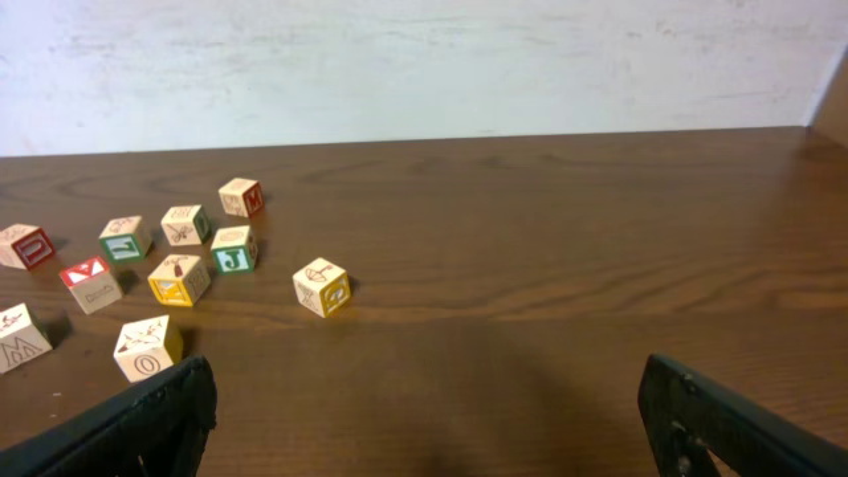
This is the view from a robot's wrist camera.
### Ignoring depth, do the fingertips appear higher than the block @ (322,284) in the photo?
no

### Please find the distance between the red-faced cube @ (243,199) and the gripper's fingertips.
40.1 centimeters

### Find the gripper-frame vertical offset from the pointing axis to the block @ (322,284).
down: 9.6 centimeters

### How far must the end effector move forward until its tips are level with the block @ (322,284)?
20.8 centimeters

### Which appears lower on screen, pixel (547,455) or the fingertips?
pixel (547,455)

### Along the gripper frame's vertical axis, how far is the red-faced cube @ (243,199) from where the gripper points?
down: 7.8 centimeters

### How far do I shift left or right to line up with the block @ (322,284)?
left: 7.5 centimeters

